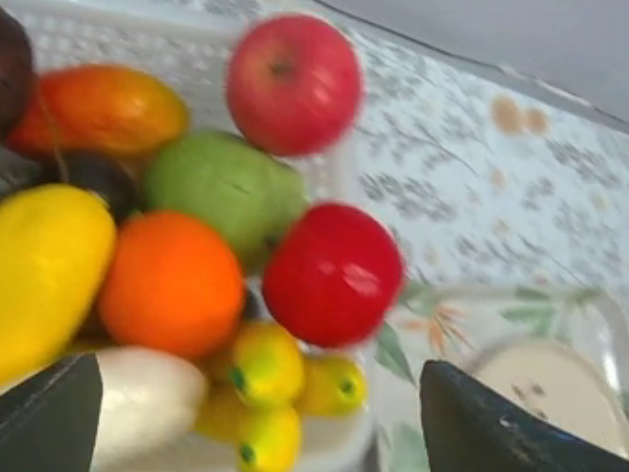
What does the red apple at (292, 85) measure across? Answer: 7.4 cm
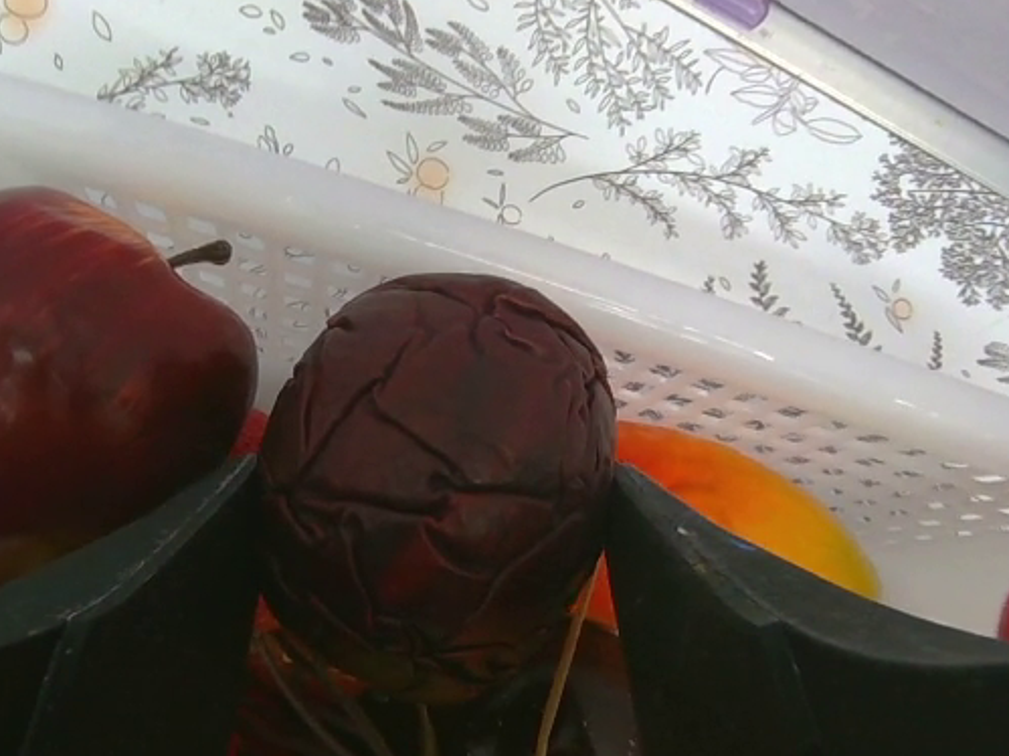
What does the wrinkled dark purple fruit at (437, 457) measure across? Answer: 5.5 cm
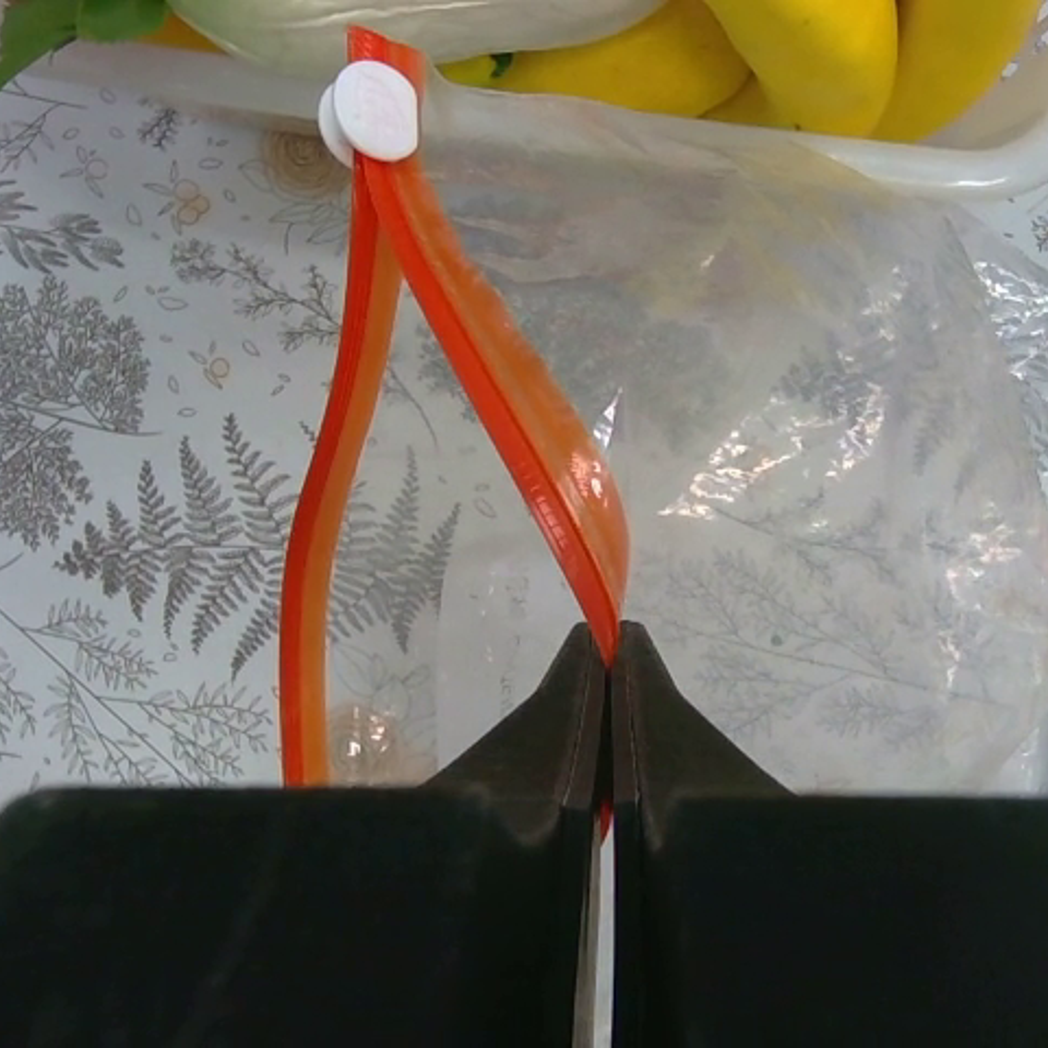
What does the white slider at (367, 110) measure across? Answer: 1.5 cm
